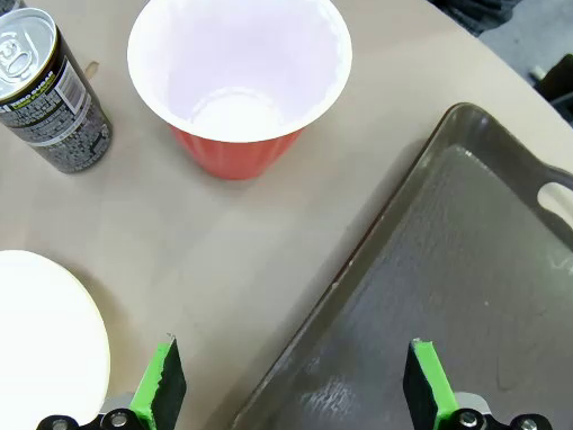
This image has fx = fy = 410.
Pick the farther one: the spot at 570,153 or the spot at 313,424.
the spot at 570,153
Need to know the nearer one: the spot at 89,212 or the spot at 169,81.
the spot at 169,81
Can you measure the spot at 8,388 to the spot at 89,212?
12.3 cm
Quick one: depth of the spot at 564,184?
26.6 cm
